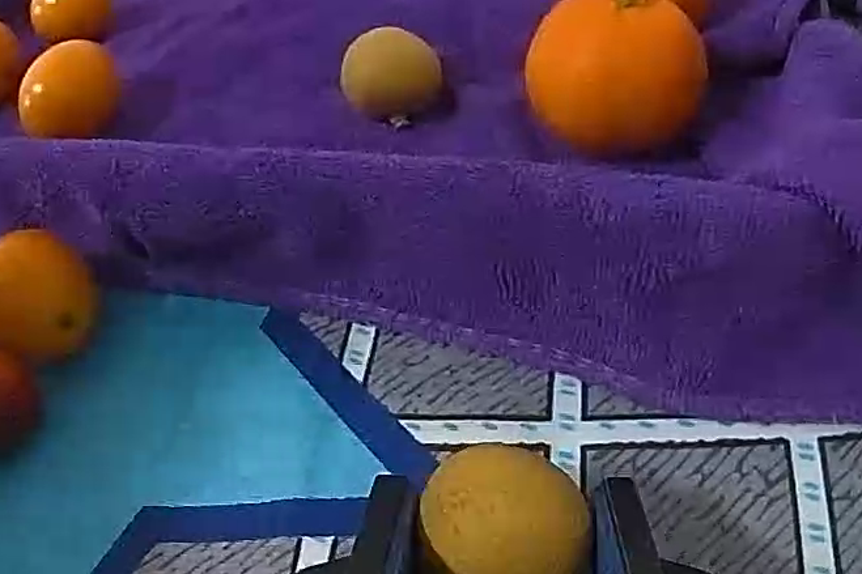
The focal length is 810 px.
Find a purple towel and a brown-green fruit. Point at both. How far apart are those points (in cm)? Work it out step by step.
Purple towel: at (832, 259), depth ≈ 12.4 cm
Brown-green fruit: at (390, 69), depth ≈ 19.7 cm
Difference across the image ≈ 9.7 cm
Depth difference = 19.7 - 12.4 = 7.3 cm
Total distance = √(difference across the image² + depth difference²) = √(9.7² + 7.3²) = 12.1 cm
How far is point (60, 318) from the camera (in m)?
0.159
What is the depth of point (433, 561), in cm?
10.8
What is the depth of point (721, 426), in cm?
14.1
